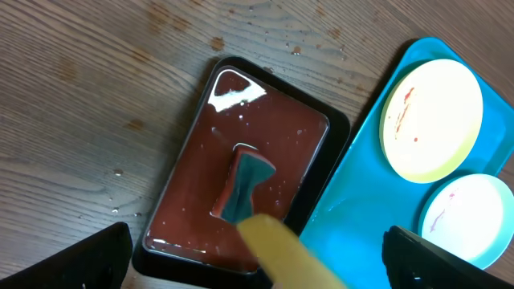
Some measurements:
What side-to-side motion aligns the claw with the blue plate at x=372, y=201?
Answer:
18.1 centimetres to the right.
Would the hand remain short of the blue plate at x=372, y=201 following a 11 centimetres forward move along its axis?
Answer:
Yes.
